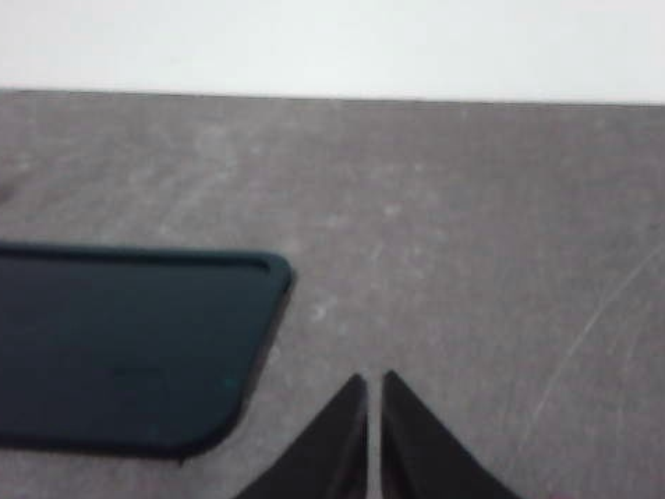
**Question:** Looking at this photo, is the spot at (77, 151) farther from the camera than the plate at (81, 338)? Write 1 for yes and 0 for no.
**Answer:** 1

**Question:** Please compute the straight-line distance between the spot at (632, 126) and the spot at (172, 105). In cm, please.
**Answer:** Around 48.1 cm.

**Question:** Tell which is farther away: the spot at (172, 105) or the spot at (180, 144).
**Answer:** The spot at (172, 105) is the farther one.

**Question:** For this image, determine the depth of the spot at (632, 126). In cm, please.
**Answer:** Roughly 60.1 cm.

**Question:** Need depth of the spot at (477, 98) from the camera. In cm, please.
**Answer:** It's roughly 67.9 cm from the lens.

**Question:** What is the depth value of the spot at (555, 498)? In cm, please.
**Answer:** It's roughly 24.7 cm from the lens.

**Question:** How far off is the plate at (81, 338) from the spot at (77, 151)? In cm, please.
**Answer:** Approximately 29.9 cm.

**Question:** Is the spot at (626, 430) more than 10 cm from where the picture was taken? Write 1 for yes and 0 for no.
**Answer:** 1

